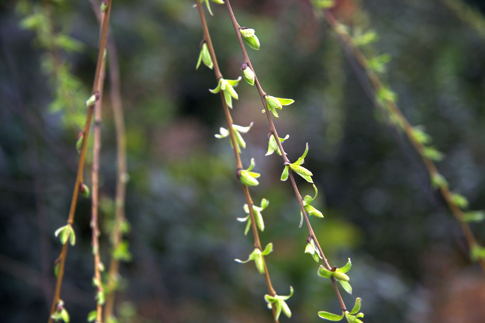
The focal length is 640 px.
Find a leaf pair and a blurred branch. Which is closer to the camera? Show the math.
Leaf pair: at (309, 207), depth ≈ 30.6 cm
Blurred branch: at (95, 189), depth ≈ 36.8 cm
Compare the depths: 30.6 < 36.8
Answer: leaf pair
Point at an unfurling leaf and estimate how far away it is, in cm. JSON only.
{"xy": [280, 303], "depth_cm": 30.2}
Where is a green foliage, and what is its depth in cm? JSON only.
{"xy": [345, 314], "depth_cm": 28.8}
